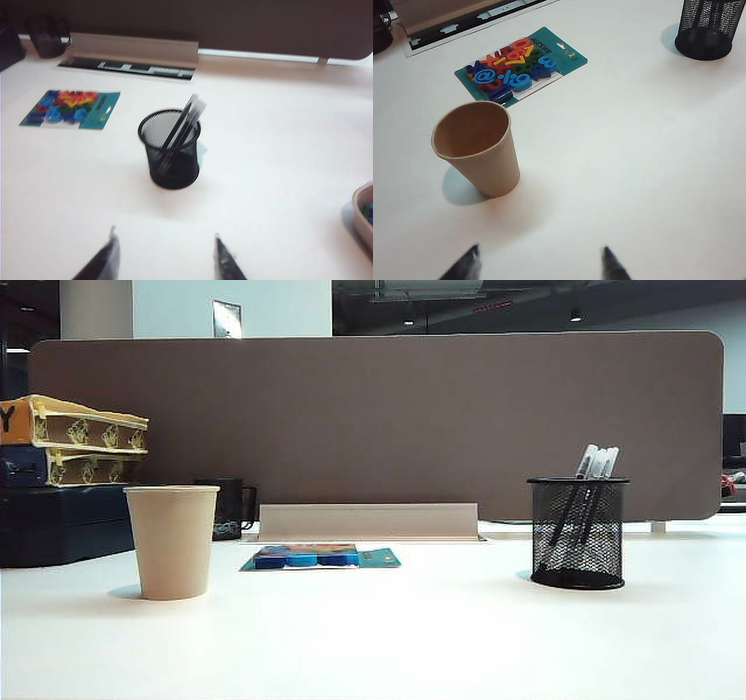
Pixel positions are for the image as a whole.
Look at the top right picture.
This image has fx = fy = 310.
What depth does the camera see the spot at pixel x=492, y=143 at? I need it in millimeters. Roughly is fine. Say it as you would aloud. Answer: three hundred sixty-three millimetres
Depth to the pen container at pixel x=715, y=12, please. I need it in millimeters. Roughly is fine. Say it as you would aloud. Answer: three hundred ninety-four millimetres
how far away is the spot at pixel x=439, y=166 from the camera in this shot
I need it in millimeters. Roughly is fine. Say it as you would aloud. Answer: three hundred ninety-seven millimetres
